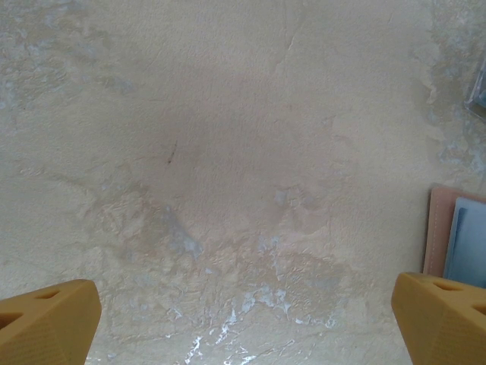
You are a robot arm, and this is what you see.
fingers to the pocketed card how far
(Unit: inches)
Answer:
7.4
